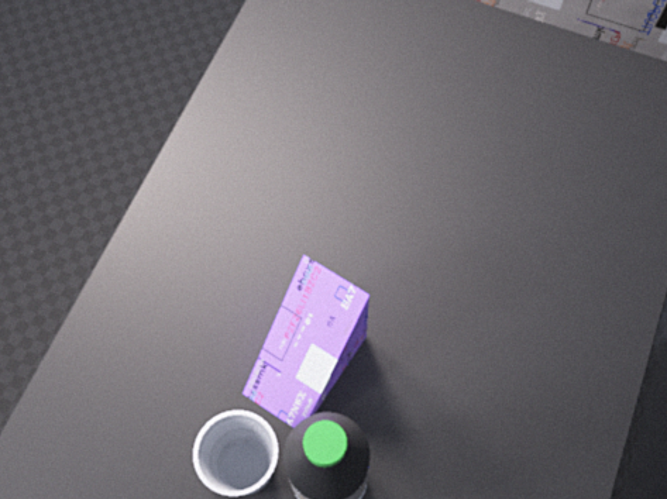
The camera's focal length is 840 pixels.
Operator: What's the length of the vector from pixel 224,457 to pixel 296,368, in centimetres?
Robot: 10.3
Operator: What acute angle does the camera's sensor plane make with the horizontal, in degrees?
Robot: 24
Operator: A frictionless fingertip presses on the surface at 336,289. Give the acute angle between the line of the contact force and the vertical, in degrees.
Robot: 46
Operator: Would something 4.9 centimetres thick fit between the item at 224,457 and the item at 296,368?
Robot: No
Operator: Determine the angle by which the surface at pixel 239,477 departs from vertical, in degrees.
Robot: 90
